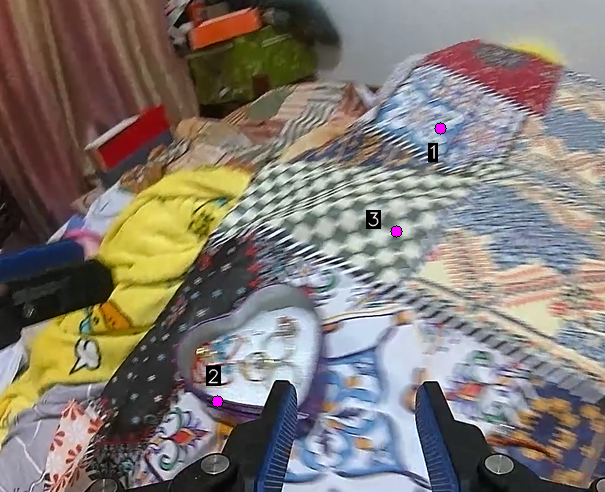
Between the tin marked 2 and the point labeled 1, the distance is 19.4 inches.
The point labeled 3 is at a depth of 11.7 inches.
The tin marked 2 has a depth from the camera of 7.8 inches.
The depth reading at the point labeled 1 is 20.8 inches.
